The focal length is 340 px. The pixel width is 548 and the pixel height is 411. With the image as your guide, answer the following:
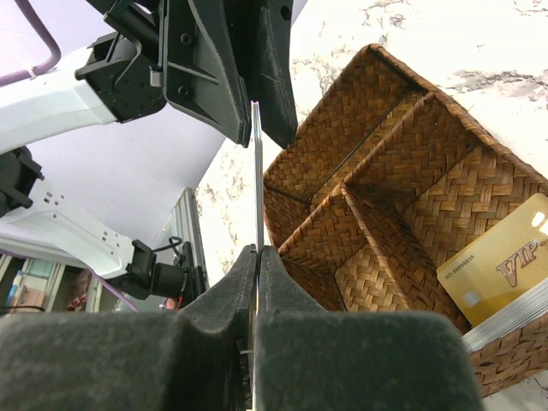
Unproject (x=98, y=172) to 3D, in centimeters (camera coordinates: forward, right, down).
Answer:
(78.7, -42.1, -8.4)

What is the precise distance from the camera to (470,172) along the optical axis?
0.876 ft

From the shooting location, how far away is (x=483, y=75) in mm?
287

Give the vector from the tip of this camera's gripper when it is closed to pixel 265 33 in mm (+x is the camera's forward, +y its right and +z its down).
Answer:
(41, 0, -119)

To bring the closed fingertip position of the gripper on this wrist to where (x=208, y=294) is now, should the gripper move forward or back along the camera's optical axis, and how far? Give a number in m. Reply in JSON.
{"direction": "back", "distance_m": 0.060}

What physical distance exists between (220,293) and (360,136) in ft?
1.057

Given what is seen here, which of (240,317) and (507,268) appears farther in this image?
(507,268)

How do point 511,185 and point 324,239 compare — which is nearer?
point 511,185

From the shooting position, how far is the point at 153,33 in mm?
280

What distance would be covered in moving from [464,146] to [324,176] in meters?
0.166

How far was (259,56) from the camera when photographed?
197mm

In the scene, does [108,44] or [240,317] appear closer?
[240,317]

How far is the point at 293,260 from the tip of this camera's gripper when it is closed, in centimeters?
17.8

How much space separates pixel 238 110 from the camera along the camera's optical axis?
0.160m

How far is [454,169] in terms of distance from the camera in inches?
11.01

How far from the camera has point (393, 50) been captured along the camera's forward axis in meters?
0.393

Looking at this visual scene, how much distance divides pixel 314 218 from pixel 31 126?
0.292 m

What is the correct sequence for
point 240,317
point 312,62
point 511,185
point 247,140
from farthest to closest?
point 312,62 > point 511,185 > point 247,140 > point 240,317

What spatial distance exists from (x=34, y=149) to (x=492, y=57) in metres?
0.831

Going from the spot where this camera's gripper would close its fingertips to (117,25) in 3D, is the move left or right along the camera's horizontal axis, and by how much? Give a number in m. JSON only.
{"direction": "left", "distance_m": 0.120}

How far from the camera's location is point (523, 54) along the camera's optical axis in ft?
0.869

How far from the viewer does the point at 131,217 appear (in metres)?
0.884

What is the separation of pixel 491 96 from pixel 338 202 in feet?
0.505

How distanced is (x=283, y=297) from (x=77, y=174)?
33.02 inches

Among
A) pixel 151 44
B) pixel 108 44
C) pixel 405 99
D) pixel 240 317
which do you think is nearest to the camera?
pixel 240 317

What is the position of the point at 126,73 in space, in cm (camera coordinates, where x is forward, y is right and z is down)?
(27.9, -12.6, -11.3)

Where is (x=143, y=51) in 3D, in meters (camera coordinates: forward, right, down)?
(0.269, -0.108, -0.126)
